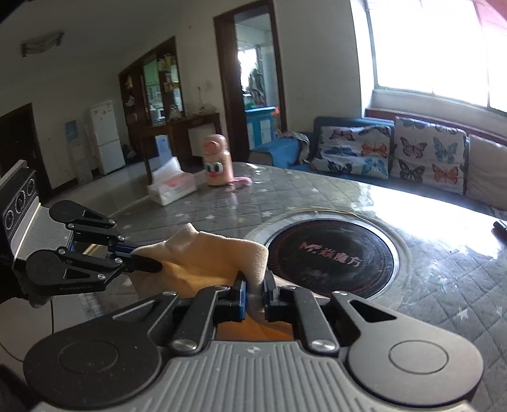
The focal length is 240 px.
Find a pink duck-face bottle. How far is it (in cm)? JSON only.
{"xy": [217, 160], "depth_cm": 67.9}
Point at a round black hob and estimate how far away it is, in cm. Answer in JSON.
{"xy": [324, 256], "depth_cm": 39.2}
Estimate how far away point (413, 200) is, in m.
0.524
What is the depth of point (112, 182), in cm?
355.4
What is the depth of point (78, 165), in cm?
371.5
